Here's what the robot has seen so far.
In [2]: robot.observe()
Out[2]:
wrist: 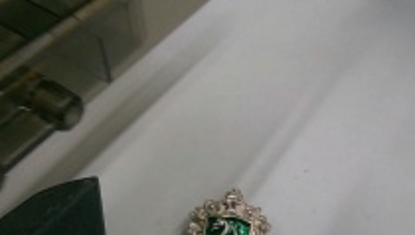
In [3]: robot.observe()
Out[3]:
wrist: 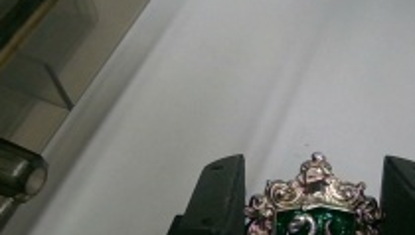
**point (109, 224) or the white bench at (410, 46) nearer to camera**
Point (109, 224) is closer.

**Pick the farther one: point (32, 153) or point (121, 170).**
Probably point (121, 170).

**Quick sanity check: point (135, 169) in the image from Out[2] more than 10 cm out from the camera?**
Yep.

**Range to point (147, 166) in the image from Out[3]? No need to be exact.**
The depth is 19 cm.

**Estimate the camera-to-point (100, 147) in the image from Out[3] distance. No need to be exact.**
I'd estimate 19 cm.

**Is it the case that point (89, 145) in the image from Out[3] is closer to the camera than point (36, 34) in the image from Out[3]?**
Nope.

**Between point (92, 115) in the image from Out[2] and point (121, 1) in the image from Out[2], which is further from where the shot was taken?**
point (92, 115) in the image from Out[2]

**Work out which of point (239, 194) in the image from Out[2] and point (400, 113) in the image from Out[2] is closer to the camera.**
That would be point (239, 194) in the image from Out[2].

